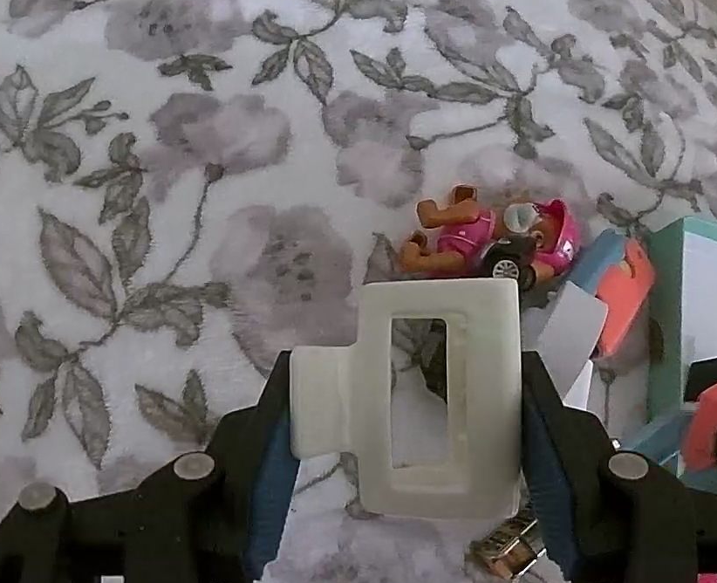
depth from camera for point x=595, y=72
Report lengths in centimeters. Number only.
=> 28.5
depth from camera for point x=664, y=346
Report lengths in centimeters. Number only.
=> 24.0
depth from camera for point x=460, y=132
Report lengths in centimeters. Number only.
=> 26.5
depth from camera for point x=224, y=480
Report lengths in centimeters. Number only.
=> 8.5
